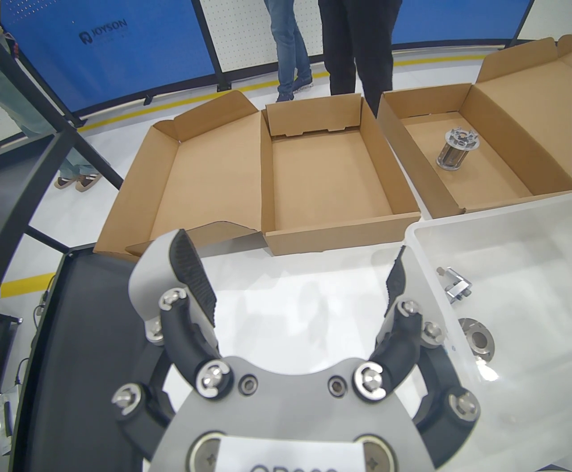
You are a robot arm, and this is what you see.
Going by depth from the camera, is the spot at pixel [183, 53] the nearer one relative to the spot at pixel [217, 375]? True or false?
False.
Find the distance between the spot at pixel [133, 143] and the camera. In m, please. Just the number.
1.529
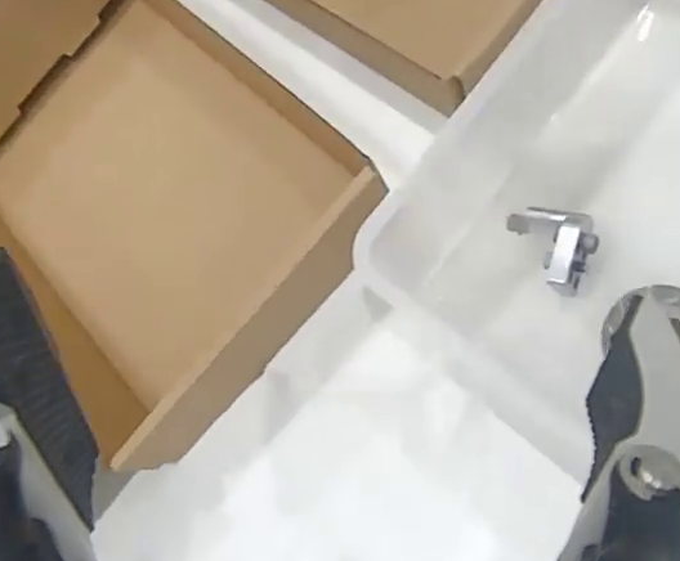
Going by depth from the camera, is the spot at pixel [632, 503] the nearer one relative to the spot at pixel [520, 191]? True or false?
True.
Find the distance between the spot at pixel [93, 420] and the camera. In m, please. Just the number.
0.335
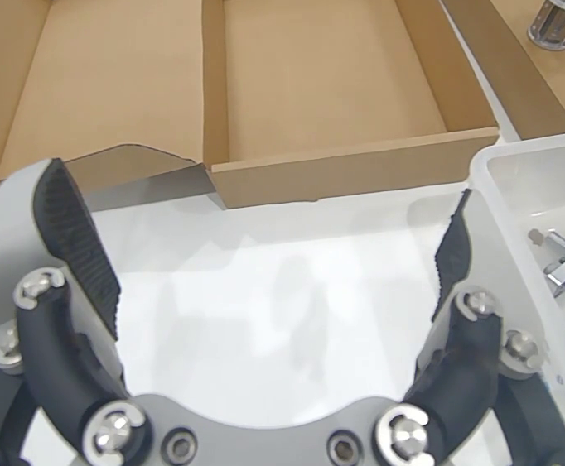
Find the distance between the spot at pixel [433, 192] and the camera. In m, please. Just the number.
0.340
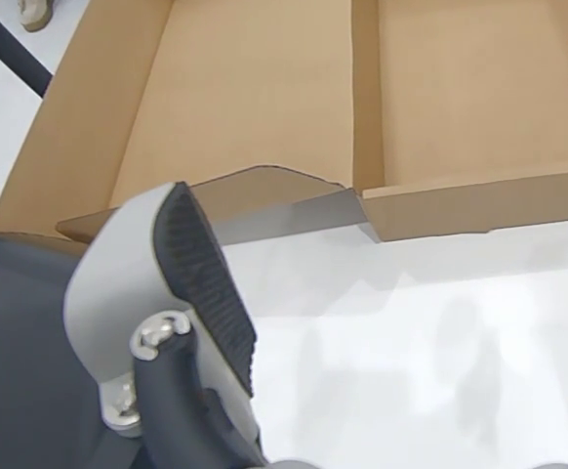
Find the distance between the spot at pixel [207, 291] and the camera. In m, please. Just the number.
0.112
